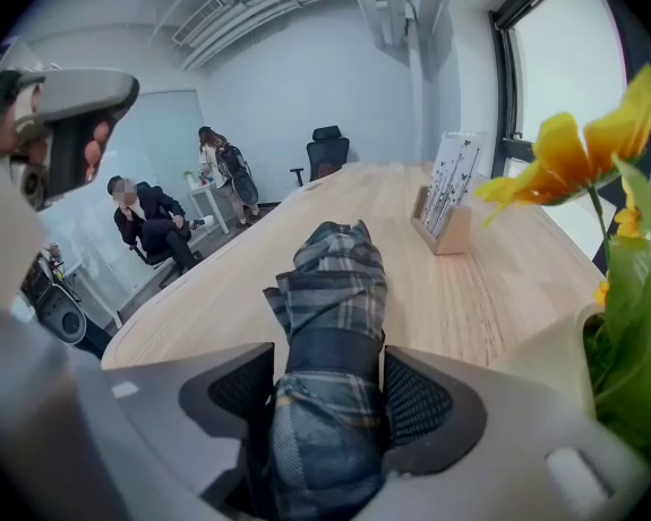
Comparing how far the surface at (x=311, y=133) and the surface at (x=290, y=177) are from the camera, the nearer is the surface at (x=311, y=133).
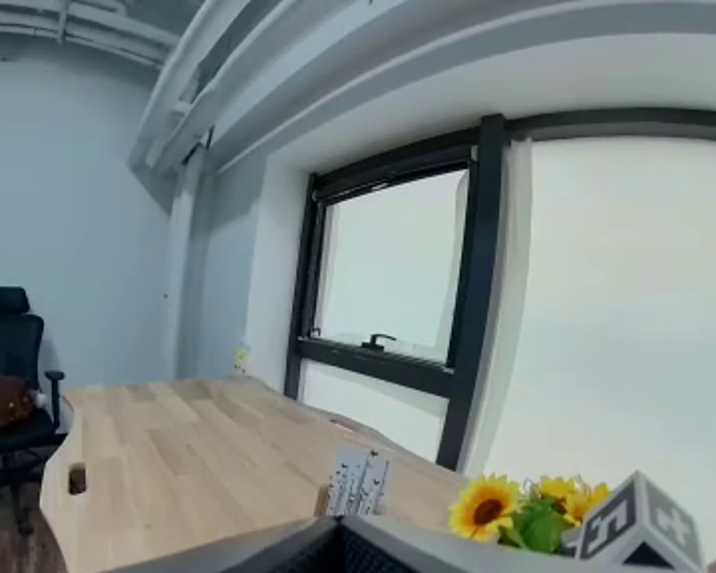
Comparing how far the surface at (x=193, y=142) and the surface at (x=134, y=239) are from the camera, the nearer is the surface at (x=193, y=142).
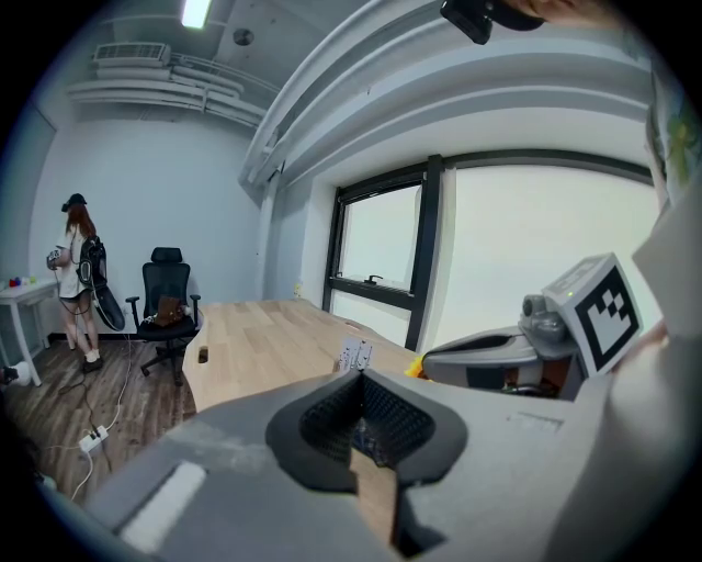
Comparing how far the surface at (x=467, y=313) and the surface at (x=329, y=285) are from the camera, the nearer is the surface at (x=467, y=313).
